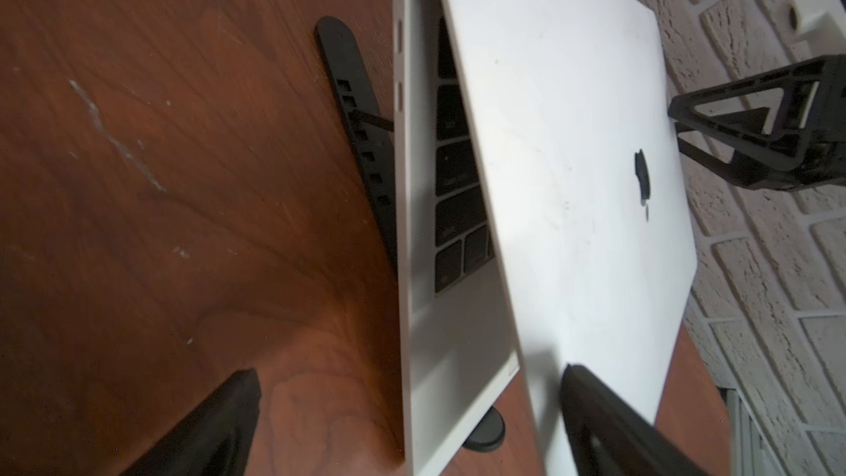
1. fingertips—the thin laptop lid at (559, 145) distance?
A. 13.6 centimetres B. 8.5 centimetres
B. 8.5 centimetres
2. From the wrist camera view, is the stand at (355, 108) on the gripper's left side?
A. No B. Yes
B. Yes
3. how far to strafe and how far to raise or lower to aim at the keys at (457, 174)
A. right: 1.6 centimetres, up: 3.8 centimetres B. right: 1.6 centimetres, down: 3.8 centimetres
A. right: 1.6 centimetres, up: 3.8 centimetres
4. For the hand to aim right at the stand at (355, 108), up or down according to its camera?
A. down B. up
B. up
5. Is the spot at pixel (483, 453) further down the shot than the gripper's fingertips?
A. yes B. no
A. yes
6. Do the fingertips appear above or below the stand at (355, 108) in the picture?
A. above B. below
B. below
